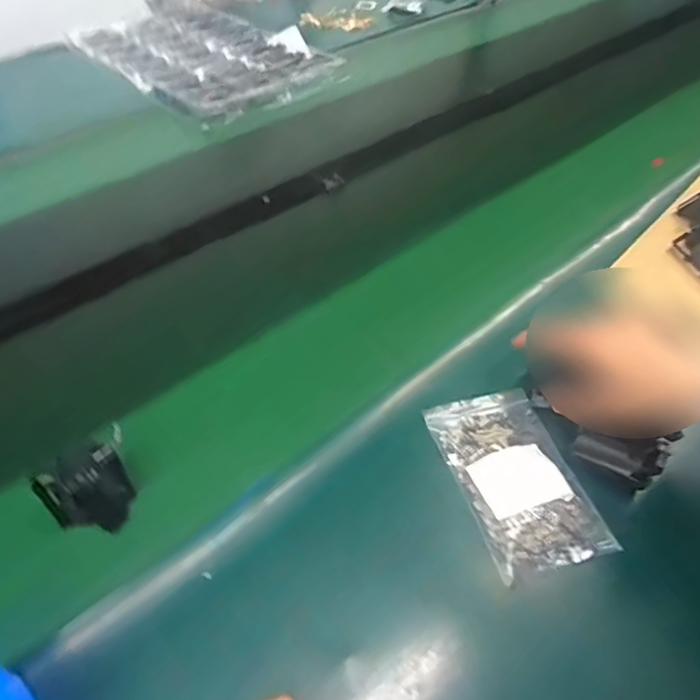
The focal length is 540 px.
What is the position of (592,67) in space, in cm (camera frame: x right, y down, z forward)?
(42.9, -50.1, 95.8)

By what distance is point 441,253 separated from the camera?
3.580 feet

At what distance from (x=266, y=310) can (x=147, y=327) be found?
0.123 m

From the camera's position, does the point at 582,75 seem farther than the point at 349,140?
No

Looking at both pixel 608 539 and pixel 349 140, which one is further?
pixel 349 140

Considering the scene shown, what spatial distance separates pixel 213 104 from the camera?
82.2 cm

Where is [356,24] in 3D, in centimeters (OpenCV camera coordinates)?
(1.4, -66.5, 110.3)

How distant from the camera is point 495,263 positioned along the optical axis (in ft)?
3.581

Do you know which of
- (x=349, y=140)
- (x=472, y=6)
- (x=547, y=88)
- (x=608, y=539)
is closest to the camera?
(x=608, y=539)

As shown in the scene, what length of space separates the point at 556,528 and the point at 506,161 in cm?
77.0

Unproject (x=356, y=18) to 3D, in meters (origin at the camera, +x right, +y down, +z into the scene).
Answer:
(0.014, -0.687, 1.119)

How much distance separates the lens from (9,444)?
57.1 centimetres

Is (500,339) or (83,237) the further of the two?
(83,237)

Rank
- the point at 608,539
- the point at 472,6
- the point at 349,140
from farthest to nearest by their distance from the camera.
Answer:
1. the point at 472,6
2. the point at 349,140
3. the point at 608,539

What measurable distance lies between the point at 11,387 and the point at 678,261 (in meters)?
0.759

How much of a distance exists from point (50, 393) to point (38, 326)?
7.9 centimetres

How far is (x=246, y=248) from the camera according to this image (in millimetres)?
578

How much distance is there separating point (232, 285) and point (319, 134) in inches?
25.27

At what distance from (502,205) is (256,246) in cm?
62.2

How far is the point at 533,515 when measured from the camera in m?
0.409

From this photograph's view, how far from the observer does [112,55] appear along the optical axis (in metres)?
0.942

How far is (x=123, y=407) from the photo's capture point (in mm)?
505

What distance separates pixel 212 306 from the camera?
566mm
